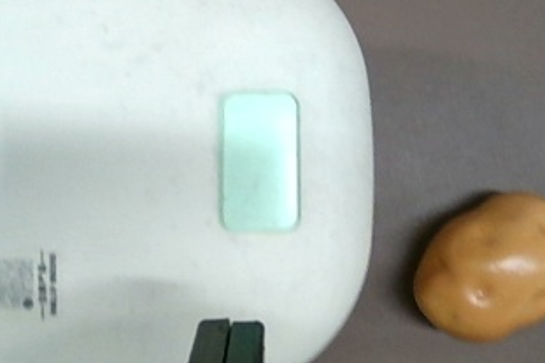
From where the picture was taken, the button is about 22 cm away.
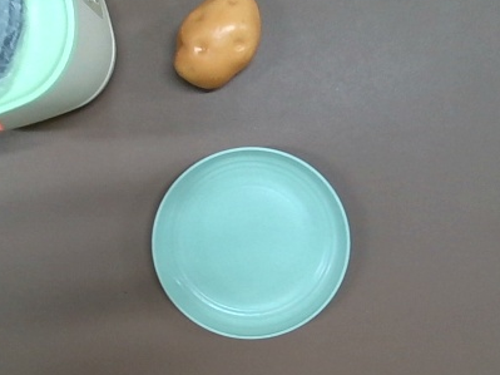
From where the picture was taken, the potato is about 42 cm away.
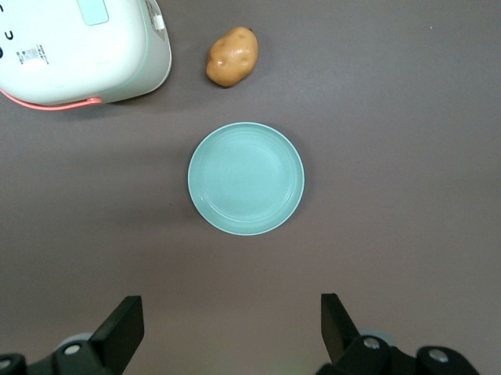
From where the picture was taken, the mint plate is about 53 cm away.
